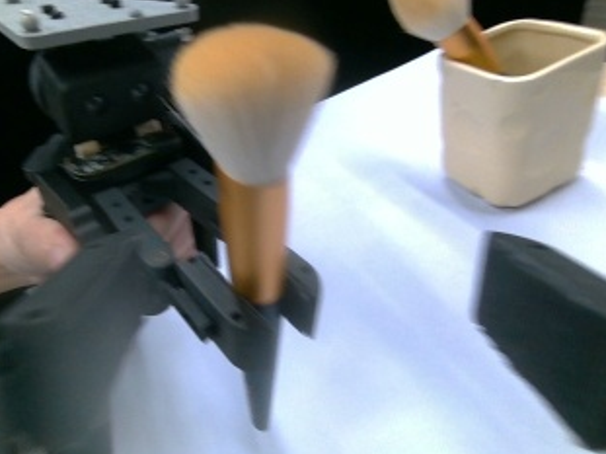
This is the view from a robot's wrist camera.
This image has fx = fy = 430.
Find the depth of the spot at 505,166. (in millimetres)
Approx. 307 millimetres
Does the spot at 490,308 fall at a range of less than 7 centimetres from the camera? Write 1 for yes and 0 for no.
0
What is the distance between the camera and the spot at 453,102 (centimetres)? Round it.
Approx. 32 centimetres
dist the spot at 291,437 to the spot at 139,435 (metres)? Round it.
Approx. 0.10 metres
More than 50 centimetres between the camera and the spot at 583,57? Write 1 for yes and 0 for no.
0
